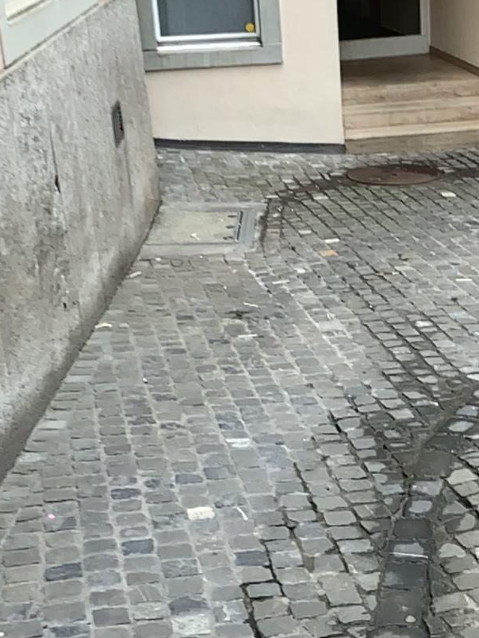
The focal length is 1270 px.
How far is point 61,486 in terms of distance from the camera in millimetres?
4125

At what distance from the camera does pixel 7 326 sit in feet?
14.2

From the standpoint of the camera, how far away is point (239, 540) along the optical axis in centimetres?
373

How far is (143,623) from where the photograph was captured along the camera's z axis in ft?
10.7

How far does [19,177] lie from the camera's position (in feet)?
15.2
